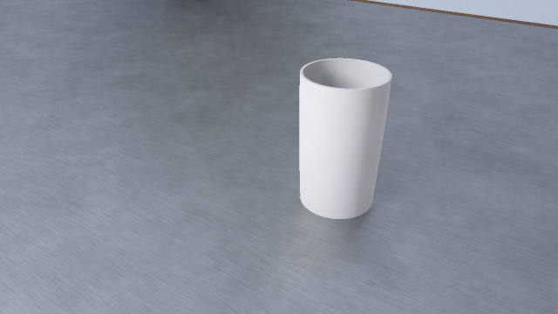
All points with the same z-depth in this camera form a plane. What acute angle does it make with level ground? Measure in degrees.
60
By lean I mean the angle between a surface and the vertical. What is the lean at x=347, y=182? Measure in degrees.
2
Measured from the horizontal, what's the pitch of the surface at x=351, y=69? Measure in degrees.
90
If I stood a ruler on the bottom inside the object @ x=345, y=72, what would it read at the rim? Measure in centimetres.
9.8
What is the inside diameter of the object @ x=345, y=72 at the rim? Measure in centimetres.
5.8
